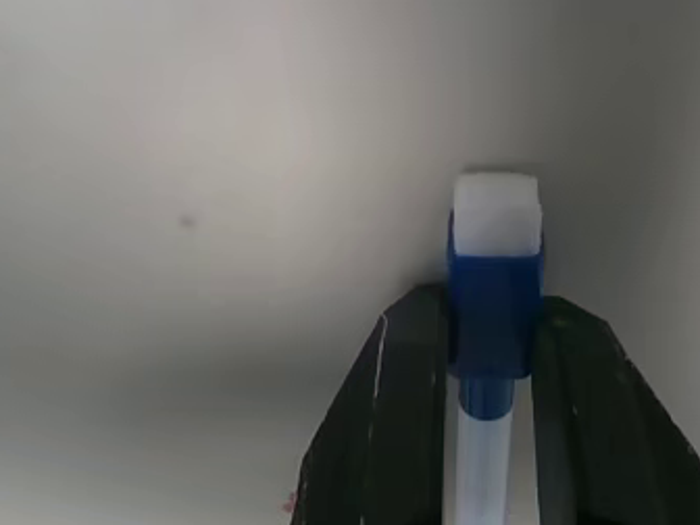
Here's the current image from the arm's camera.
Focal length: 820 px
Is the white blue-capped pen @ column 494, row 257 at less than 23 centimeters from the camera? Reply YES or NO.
YES
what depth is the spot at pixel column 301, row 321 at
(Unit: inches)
It's about 5.1 inches away.
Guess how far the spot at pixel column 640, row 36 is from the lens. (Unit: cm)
Its depth is about 10.0 centimeters.
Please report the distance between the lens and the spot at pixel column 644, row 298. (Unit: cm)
Estimated at 12.7 centimeters.
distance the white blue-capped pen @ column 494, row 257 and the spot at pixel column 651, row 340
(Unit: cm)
Somewhere around 3.9 centimeters.
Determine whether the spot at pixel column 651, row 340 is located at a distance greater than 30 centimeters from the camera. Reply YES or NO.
NO
